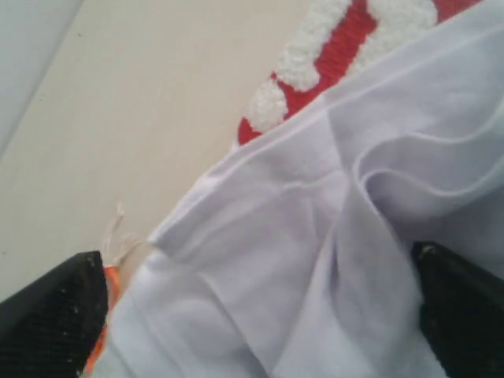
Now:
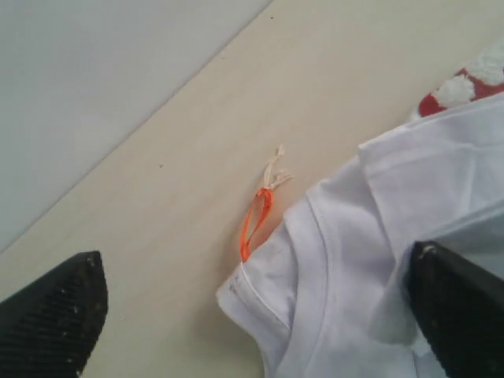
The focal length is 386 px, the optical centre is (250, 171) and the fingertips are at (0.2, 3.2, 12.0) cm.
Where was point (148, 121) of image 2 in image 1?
out of view
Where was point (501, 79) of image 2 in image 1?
[312, 78]
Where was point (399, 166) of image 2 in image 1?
[218, 233]
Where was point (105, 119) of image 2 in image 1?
out of view
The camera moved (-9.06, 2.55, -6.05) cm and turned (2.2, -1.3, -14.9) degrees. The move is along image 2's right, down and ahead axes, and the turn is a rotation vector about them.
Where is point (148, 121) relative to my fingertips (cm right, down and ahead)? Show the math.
Match in image 1: out of view, so can't triangulate
Depth ≈ 32.4 cm
Right of the camera = (x − centre x) × depth / focal length = (148 − 250) × 32.4 / 386 = -8.6 cm
Down from the camera = (y − centre y) × depth / focal length = (121 − 171) × 32.4 / 386 = -4.2 cm
From the fingertips = (right, down, depth) − fingertips = (-8.6, -4.2, 32.4) − (0.2, 3.2, 12.0) = (-8.8, -7.4, 20.4) cm
Between the fingers? no
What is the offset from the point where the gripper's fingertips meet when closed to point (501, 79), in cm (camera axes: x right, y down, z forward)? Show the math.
Match in image 1: (312, 78)
Lens distortion: small
Corrected for the turn = (312, 78) rotated by (-2.2, 1.3, 14.9) degrees = (340, 113)
Parallax in x = 340 − 501 = -161 px
Pixels from centre = 340 − 250 = 90 px
Depth = (focal length × move right − pixels from centre × move ahead) / parallax = (386 × (-9.06) − 90 × (-6.05)) / (-161) = (-3497.16 − (-544.5)) / (-161) = -2952.66 / (-161) = 18.3 cm
Right of the camera ≈ 11.7 cm
Down from the camera ≈ -4.3 cm
From the fingertips = (right, down, depth) − fingertips = (11.7, -4.3, 18.3) − (0.2, 3.2, 12.0) = (11.5, -7.5, 6.3) cm
Between the fingers? no
